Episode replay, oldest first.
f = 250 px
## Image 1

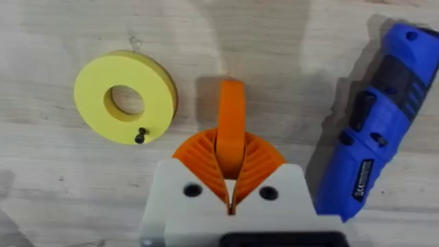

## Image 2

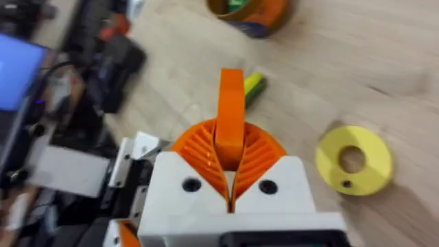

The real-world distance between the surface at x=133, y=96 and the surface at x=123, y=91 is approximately 7.5 cm.
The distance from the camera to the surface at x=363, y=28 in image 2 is 38.5 cm.
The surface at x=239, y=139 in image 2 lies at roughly 17.3 cm from the camera.
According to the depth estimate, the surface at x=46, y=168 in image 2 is 34.0 cm from the camera.
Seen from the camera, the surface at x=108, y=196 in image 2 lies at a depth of 36.0 cm.
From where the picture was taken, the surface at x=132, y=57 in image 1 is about 20.8 cm away.
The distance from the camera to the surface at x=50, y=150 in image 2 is 34.3 cm.
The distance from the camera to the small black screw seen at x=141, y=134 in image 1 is 23.3 cm.
